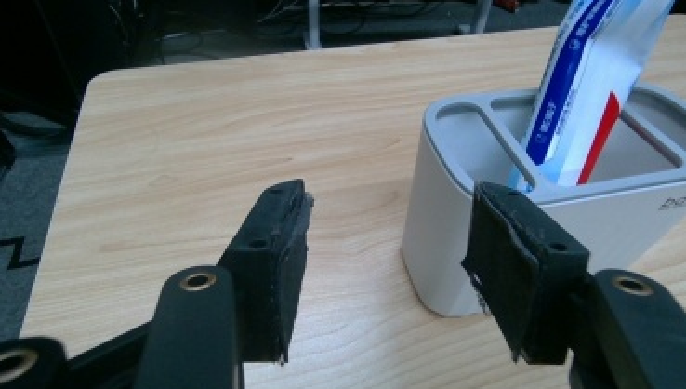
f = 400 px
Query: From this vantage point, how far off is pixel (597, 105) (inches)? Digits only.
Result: 7.9
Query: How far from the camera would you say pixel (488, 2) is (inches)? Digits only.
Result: 65.9
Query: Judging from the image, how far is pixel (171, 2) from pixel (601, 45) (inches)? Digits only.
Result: 73.3
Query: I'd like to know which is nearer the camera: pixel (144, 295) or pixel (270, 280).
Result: pixel (270, 280)
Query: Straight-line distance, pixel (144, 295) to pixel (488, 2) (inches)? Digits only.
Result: 71.6
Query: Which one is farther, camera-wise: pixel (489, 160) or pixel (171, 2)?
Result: pixel (171, 2)
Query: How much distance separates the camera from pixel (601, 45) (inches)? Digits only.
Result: 7.6
